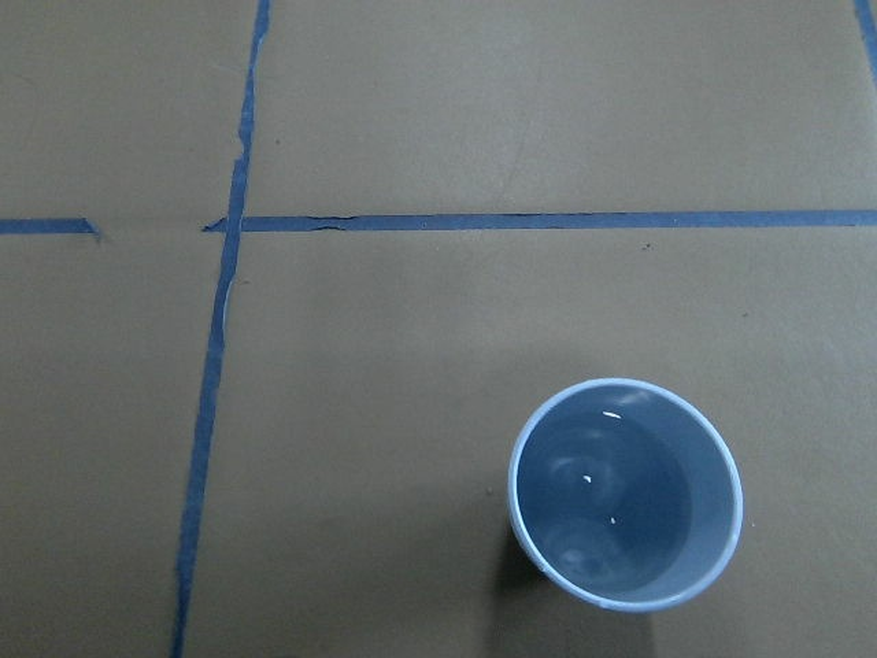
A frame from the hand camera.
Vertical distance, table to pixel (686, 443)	9.0 cm.
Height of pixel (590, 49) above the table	0.0 cm.
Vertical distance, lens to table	33.1 cm.
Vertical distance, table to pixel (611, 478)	1.7 cm.
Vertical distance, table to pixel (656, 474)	5.4 cm.
